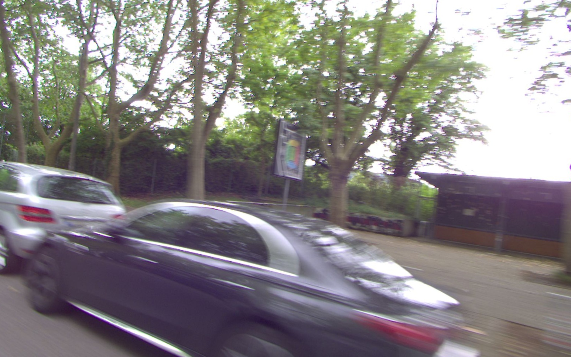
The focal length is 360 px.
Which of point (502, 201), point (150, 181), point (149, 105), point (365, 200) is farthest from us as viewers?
point (150, 181)

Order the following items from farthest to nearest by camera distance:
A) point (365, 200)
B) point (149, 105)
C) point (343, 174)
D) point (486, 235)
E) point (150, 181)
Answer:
point (150, 181) > point (149, 105) > point (365, 200) > point (486, 235) > point (343, 174)

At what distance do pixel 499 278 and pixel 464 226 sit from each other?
9813 millimetres

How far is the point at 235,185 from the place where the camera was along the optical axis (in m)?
25.5

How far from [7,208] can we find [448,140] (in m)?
24.1

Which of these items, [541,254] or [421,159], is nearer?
[541,254]

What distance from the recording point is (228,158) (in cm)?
2885

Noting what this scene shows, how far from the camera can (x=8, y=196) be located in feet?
17.6

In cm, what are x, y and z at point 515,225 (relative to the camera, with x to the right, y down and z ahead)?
(1114, 219, 1764)

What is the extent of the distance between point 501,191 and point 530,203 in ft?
6.39

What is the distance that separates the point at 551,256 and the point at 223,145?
865 inches

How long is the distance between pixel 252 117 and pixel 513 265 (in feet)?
52.1

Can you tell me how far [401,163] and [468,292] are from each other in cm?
2038

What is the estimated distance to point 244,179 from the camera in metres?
24.7

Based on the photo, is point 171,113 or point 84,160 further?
point 171,113

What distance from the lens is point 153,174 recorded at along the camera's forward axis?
24059 millimetres

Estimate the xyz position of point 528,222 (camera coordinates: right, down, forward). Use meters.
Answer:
(11.60, 2.04, 17.38)

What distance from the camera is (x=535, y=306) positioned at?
22.9 feet

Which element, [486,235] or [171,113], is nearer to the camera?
[486,235]

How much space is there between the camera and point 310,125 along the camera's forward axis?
1979 cm

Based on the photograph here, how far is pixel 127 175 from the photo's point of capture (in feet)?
78.5

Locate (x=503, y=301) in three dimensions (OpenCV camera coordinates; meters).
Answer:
(4.29, 2.33, 7.08)

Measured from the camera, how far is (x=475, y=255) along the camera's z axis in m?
13.9
